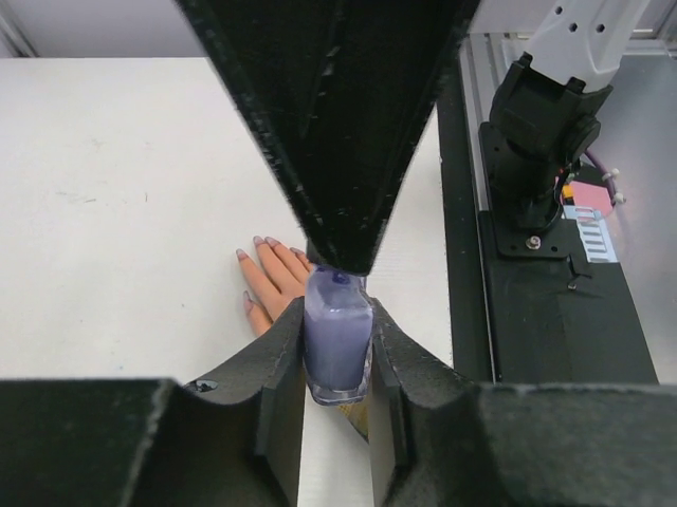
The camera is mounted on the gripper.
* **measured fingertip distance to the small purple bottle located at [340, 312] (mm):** 47
